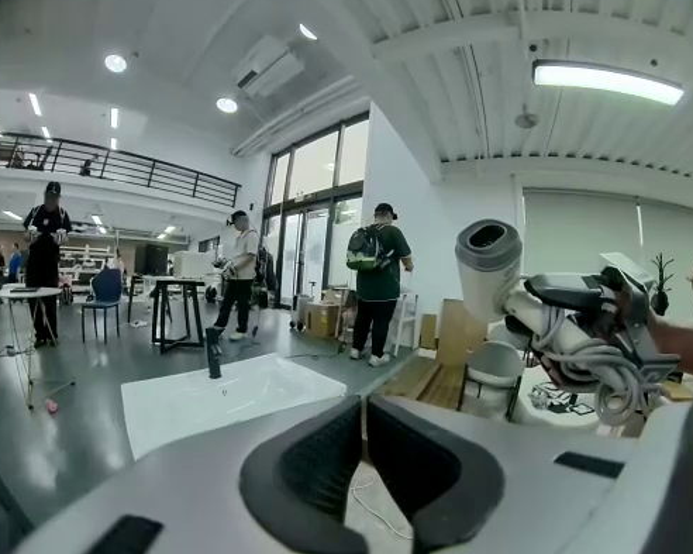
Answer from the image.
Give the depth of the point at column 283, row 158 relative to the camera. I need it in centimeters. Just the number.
552.3

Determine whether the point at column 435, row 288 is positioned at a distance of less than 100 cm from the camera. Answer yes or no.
no

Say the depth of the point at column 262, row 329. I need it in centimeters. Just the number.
306.3

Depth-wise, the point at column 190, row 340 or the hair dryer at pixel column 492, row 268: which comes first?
hair dryer at pixel column 492, row 268

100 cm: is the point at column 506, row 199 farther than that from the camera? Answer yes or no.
yes

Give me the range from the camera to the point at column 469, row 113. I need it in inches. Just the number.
64.7

